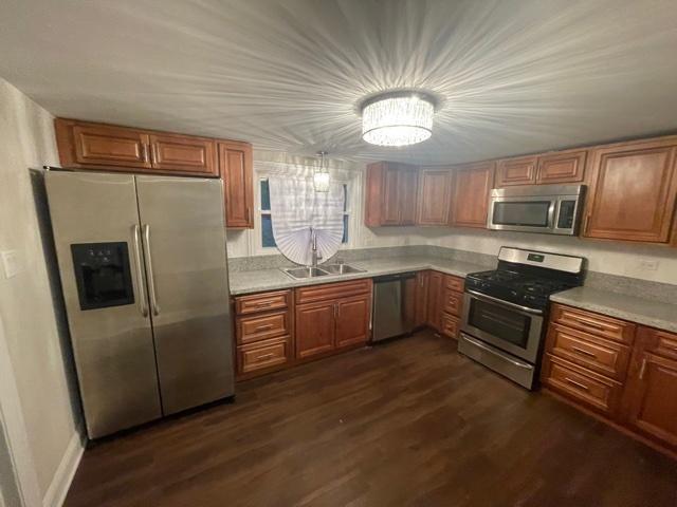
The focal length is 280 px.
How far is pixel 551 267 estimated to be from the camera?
282 cm

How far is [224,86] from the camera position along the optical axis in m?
1.35

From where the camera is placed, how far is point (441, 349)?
10.5 ft

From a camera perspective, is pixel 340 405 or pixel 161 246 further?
pixel 340 405

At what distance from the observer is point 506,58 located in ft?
3.48

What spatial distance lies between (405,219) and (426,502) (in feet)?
9.26

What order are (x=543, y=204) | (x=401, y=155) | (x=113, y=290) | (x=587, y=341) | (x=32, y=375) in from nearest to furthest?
(x=32, y=375)
(x=113, y=290)
(x=587, y=341)
(x=543, y=204)
(x=401, y=155)

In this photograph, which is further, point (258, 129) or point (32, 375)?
point (258, 129)

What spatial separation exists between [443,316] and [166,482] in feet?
9.76

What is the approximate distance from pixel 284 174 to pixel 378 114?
71.5 inches

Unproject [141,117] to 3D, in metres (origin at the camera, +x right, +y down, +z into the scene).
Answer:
(-1.31, -0.91, 1.85)

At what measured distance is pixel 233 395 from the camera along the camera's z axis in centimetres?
229

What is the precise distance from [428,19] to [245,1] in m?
0.56

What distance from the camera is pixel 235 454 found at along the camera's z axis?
183cm

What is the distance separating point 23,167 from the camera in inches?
58.3

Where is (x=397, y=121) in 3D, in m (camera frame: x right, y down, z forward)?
(0.29, -0.65, 1.37)

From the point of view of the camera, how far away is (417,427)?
208 cm

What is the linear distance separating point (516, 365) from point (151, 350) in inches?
119

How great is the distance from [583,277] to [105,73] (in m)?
3.82

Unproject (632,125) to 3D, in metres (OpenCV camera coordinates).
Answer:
(1.93, -0.84, 1.82)

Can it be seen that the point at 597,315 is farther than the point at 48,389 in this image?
Yes

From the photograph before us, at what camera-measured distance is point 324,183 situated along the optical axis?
269cm

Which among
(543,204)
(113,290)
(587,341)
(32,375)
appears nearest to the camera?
(32,375)
